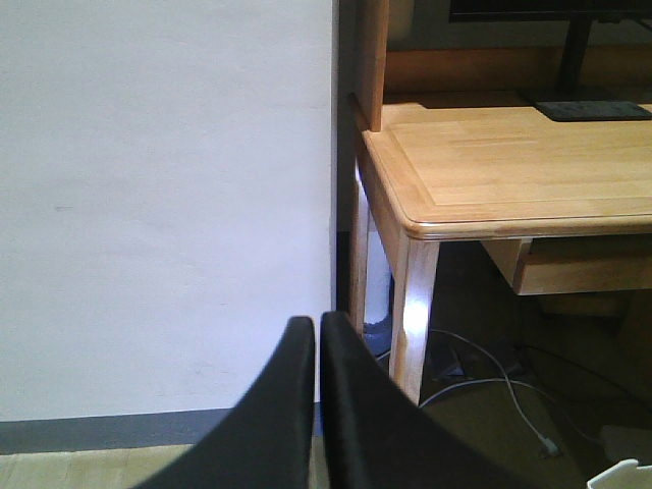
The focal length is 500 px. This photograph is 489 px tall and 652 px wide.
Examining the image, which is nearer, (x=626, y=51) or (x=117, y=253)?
(x=117, y=253)

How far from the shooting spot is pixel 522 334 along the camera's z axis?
4.849 ft

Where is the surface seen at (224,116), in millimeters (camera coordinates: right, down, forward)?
(-140, -165, 782)

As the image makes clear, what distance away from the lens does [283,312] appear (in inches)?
38.72

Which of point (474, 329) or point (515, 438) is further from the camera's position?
point (474, 329)

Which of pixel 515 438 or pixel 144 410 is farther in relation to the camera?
pixel 515 438

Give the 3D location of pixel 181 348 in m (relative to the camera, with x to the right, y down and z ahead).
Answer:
(-0.266, 0.250, 1.013)

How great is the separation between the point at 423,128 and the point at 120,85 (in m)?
0.47

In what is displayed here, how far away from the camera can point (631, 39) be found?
102.7 centimetres

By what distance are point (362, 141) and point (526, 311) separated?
3.305 feet

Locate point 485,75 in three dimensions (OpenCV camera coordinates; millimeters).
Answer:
(334, -290, 998)

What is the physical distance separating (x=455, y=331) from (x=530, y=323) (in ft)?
0.75

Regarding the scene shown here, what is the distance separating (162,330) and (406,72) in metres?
0.69

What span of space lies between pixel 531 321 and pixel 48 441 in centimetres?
130.8

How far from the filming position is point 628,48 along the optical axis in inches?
39.17

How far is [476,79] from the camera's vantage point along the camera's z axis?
100.1 centimetres

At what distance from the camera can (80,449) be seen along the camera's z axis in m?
1.12

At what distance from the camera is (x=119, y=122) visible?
775mm

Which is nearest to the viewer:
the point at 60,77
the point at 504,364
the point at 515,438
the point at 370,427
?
the point at 370,427

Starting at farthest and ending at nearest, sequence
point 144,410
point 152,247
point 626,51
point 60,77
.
point 144,410, point 626,51, point 152,247, point 60,77

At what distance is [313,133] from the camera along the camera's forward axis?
0.81 meters

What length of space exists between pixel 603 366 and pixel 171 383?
1122mm

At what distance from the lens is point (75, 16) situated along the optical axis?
27.33 inches
